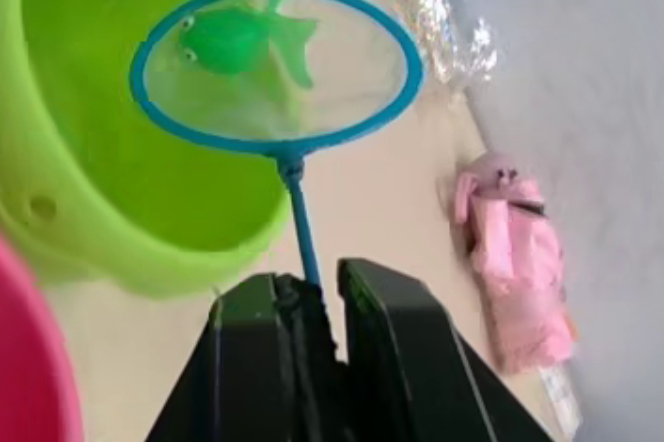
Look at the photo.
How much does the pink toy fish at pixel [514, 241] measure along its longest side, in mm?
~173 mm
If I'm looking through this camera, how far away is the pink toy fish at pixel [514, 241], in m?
~0.547 m
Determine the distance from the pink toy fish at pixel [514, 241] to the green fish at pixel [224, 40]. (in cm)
~41.7 cm
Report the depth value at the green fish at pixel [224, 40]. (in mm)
~180 mm
